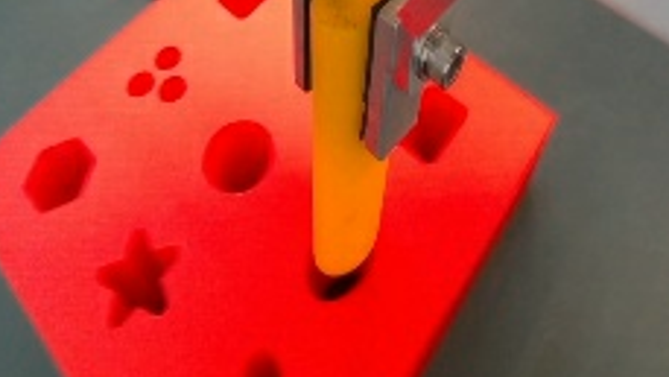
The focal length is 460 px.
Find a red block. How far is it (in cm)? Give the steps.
Position in the image: (150, 220)
Opposite edges: (27, 114), (423, 369)
Size in pixels = sqrt((423 - 27)**2 + (369 - 114)**2) = 471 px
Real size ~ 23.6 cm
Depth = focal length * real size / size in pixels = 460 * 23.6 / 471 = 23.0 cm
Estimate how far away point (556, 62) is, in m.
0.321
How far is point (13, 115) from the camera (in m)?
0.326
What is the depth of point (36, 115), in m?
0.256
